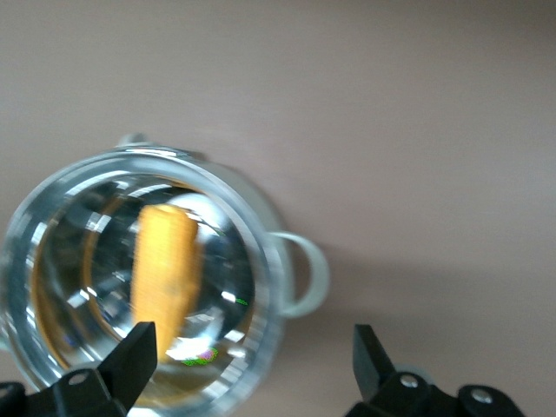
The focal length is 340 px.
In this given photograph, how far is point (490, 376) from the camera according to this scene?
1.287 ft

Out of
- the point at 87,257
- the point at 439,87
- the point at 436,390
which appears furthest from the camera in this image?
the point at 439,87

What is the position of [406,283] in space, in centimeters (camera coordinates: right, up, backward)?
(14.7, -8.6, -39.2)

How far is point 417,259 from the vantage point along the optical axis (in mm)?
391

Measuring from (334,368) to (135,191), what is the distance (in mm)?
303

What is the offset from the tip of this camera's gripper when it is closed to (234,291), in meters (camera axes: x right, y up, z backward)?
(-0.037, -0.026, -0.191)

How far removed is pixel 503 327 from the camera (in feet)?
1.276

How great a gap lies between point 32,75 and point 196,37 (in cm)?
20.6

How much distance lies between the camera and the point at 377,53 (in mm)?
382

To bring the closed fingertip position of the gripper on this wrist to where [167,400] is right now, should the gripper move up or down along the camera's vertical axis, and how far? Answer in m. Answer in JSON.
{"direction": "down", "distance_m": 0.109}

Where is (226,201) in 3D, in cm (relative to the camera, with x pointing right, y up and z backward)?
(-4.3, 0.6, -26.6)

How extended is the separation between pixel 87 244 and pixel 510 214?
0.461m

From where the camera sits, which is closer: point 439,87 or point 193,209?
point 193,209

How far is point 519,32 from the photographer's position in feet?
1.223

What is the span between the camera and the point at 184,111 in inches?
15.60

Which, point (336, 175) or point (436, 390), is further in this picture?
point (336, 175)

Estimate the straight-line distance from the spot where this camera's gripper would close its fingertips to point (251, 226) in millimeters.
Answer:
112

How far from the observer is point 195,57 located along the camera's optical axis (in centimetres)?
39.3

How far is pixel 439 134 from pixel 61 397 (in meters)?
0.402

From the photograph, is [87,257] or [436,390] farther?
[87,257]

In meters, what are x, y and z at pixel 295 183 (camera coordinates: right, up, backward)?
(0.018, 0.031, -0.394)

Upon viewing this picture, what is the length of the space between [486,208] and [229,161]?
30.3 cm

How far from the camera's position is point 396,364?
39.7cm

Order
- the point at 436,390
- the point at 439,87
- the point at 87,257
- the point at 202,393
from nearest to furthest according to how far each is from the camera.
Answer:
the point at 436,390 < the point at 202,393 < the point at 87,257 < the point at 439,87

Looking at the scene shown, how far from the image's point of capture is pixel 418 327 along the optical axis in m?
0.394

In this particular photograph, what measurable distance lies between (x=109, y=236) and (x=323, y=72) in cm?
29.6

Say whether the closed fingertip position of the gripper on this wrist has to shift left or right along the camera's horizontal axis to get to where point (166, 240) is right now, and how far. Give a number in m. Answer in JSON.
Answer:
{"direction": "left", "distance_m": 0.094}
